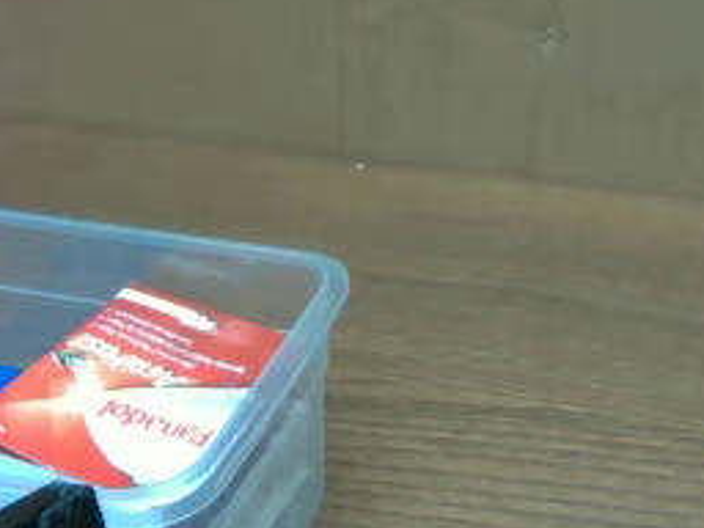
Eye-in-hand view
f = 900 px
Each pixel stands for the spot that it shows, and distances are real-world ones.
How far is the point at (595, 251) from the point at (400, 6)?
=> around 22.2cm
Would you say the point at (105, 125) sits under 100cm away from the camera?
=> yes
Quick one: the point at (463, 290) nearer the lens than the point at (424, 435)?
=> no
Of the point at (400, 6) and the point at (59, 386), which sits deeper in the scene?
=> the point at (400, 6)
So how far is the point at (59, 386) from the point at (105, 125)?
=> around 47.1cm
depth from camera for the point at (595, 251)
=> around 53.8cm
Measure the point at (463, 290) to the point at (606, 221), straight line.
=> around 13.1cm
